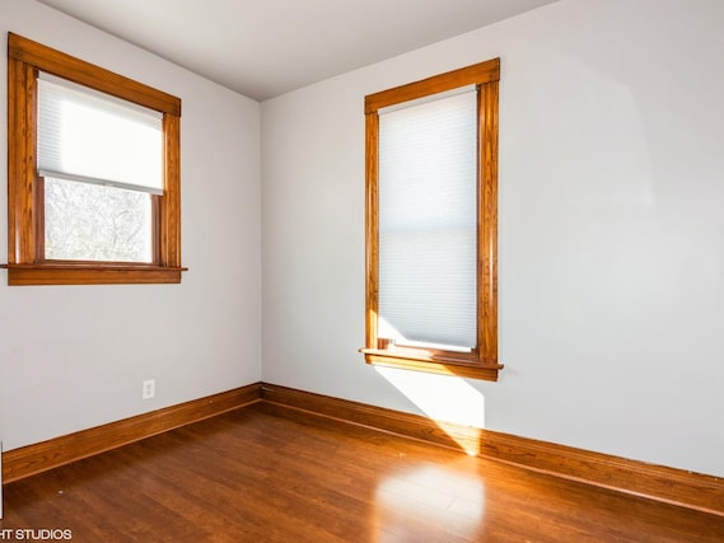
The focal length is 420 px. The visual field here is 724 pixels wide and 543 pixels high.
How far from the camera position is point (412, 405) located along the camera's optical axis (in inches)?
112

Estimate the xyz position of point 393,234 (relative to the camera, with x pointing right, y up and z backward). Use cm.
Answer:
(23, 26, -298)

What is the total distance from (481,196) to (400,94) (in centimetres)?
97

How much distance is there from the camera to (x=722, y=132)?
1.88 metres

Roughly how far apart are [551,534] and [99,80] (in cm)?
349

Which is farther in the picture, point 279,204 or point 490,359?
point 279,204

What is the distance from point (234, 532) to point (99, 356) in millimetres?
1524

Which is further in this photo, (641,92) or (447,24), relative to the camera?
(447,24)

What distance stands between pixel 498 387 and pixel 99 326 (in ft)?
8.20

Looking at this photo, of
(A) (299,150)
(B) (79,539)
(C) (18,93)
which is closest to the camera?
(B) (79,539)

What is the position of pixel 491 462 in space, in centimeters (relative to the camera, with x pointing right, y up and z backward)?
(78, -114, -248)

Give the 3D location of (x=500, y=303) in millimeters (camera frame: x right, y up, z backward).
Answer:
(837, -192, -2499)

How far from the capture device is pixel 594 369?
7.23 feet

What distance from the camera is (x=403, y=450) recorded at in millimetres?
2644

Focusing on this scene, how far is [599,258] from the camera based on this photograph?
219cm

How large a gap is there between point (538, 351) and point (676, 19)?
1796 mm

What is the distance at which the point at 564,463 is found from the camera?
7.45ft

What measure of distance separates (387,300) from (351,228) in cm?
62

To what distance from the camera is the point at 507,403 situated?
8.14ft

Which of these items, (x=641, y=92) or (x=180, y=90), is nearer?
(x=641, y=92)

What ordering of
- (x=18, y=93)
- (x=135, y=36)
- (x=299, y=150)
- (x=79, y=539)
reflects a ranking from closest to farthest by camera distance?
(x=79, y=539) → (x=18, y=93) → (x=135, y=36) → (x=299, y=150)

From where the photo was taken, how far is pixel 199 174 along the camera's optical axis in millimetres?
3274

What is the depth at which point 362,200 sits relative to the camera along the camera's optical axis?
123 inches
